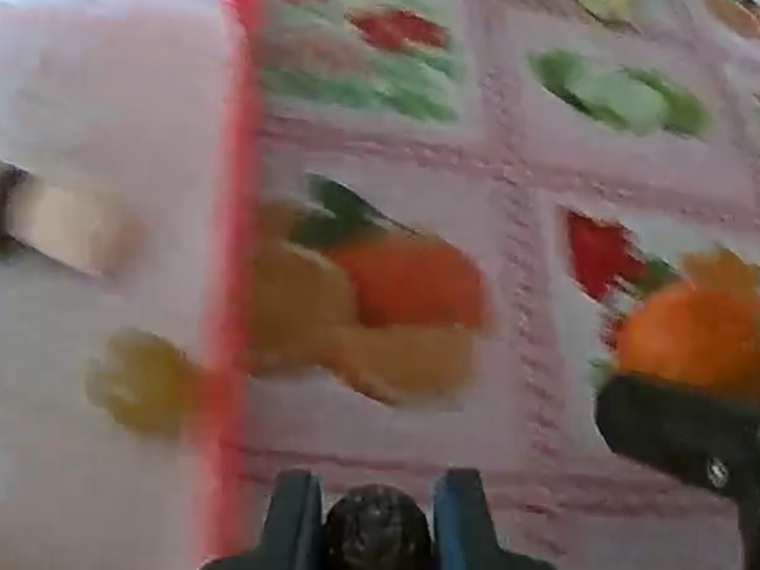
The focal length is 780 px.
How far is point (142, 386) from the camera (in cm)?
17.4
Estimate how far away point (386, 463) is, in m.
0.198
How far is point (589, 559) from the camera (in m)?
0.193
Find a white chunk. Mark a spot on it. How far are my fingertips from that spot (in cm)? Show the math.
Where the fingertips would meet: at (372, 494), depth: about 13.1 cm
White chunk: at (78, 227), depth: about 19.3 cm
Forward = object depth - fingertip depth = 19.3 - 13.1 = 6.2 cm
Right of the fingertips: about -7.7 cm
Down from the fingertips: about -5.1 cm
Total distance = sqrt(forward^2 + right^2 + down^2) = sqrt(6.2^2 + (-7.7)^2 + (-5.1)^2) = 11.1 cm
